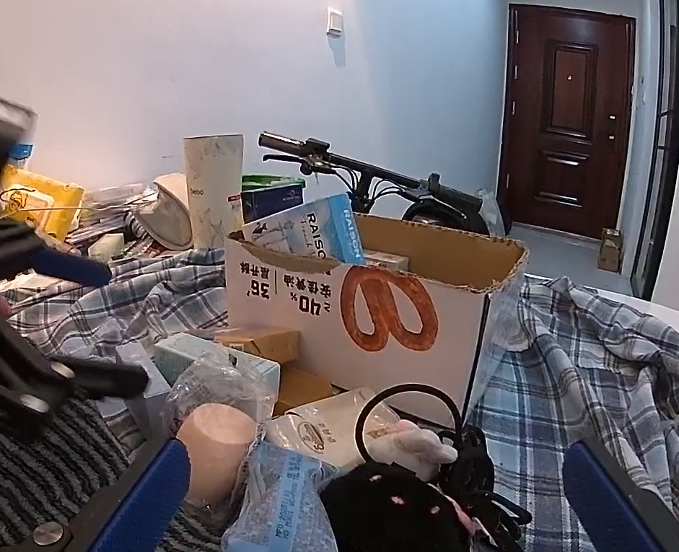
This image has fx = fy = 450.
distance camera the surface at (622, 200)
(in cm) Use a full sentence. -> The surface at (622, 200) appears at a camera distance of 339.8 cm.
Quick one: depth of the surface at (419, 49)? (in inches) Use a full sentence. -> The z-distance from the camera to the surface at (419, 49) is 79.5 in.
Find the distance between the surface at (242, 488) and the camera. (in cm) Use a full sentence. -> Measured from the camera, the surface at (242, 488) is 19.2 cm away.
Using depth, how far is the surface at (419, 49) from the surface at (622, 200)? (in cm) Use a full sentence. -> The straight-line distance between the surface at (419, 49) and the surface at (622, 200) is 259.2 cm.
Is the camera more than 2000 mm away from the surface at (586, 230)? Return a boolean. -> true
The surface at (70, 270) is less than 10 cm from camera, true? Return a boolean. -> false
